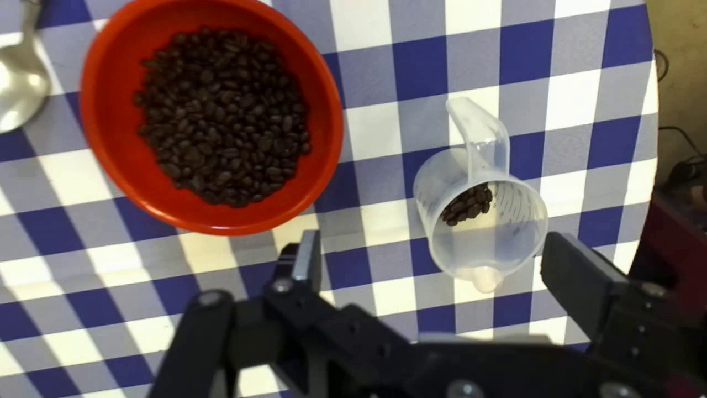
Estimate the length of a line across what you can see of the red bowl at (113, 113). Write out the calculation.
Real size ≈ 16.8 cm
Edge pixels: (81, 118), (342, 118)
Size in pixels = 342 - 81 = 261 px
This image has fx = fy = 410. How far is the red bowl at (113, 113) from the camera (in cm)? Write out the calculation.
Depth = focal length · real size / size in pixels = 410 · 16.8 / 261 = 26.4 cm
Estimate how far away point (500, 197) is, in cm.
37.1
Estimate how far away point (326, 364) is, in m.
0.097
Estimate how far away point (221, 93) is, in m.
0.292
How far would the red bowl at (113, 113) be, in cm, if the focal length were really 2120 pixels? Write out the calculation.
Depth = focal length · real size / size in pixels = 2120 · 16.8 / 261 = 136.5 cm
